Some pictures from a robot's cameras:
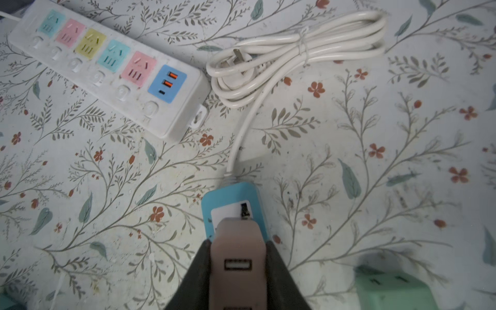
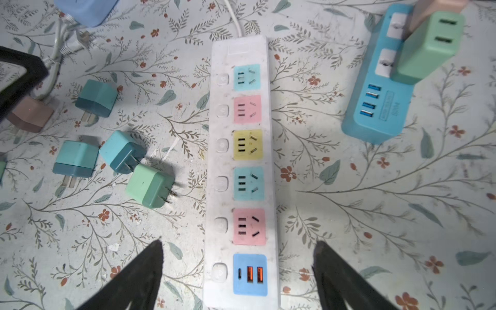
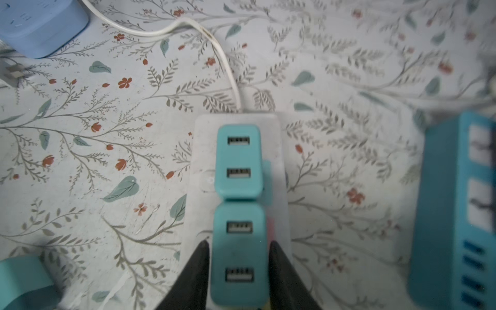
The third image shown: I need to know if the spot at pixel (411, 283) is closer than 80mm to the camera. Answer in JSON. {"answer": false}
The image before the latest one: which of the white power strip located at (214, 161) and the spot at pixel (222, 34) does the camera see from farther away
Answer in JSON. {"answer": "spot at pixel (222, 34)"}
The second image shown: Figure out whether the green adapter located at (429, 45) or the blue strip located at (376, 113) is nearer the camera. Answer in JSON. {"answer": "green adapter"}
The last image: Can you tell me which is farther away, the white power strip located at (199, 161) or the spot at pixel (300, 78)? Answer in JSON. {"answer": "spot at pixel (300, 78)"}
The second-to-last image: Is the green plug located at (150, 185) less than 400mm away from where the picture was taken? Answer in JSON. {"answer": true}
